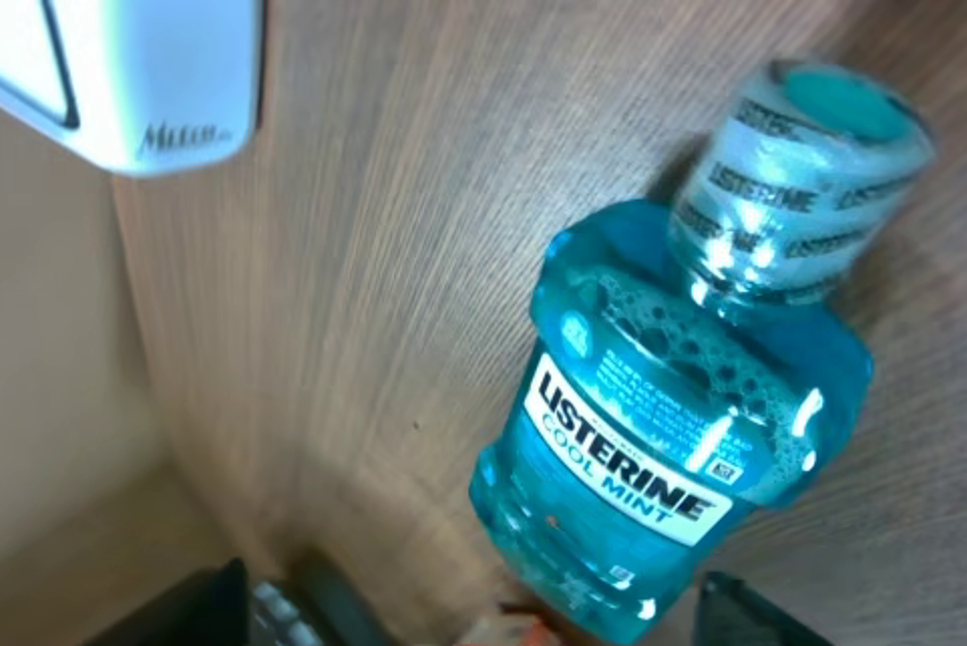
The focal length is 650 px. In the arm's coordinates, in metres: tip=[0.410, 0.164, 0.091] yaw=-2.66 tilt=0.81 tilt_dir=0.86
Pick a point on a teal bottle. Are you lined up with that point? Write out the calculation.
Teal bottle: pixel (698, 375)
Spot straight below the gripper: (682, 394)
Gap right in the picture ≈ 0.001 m
Gap up in the picture ≈ 0.004 m
Picture right, in the arm's axes = (cos(yaw), sin(yaw)) = (cos(-2.66), sin(-2.66)) = (-0.886, -0.463)
Picture up, in the arm's axes = (-sin(yaw), cos(yaw)) = (0.463, -0.886)
Move = gap right × picture right + gap up × picture up = 0.001 × (-0.886, -0.463) + 0.004 × (0.463, -0.886) = (0.001, -0.004) m
New position = tip + move = (0.410, 0.164) + (0.001, -0.004) = (0.411, 0.160) m
Length of the move = √(0.001² + (-0.004)²) = 0.004 m
Lined up (within 0.02 m)? 0.004 < 0.02, so yes
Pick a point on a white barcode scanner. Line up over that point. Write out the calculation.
White barcode scanner: pixel (121, 73)
Spot straight below the gripper: (682, 394)
Gap right in the picture ≈ -0.206 m
Gap up in the picture ≈ 0.022 m
Picture right, in the arm's axes = (cos(yaw), sin(yaw)) = (cos(-2.66), sin(-2.66)) = (-0.886, -0.463)
Picture up, in the arm's axes = (-sin(yaw), cos(yaw)) = (0.463, -0.886)
Move = gap right × picture right + gap up × picture up = -0.206 × (-0.886, -0.463) + 0.022 × (0.463, -0.886) = (0.193, 0.076) m
New position = tip + move = (0.410, 0.164) + (0.193, 0.076) = (0.603, 0.240) m
Length of the move = √(0.193² + 0.076²) = 0.207 m
Lined up to begin with (within 0.02 m)? 0.207 ≥ 0.02, so no
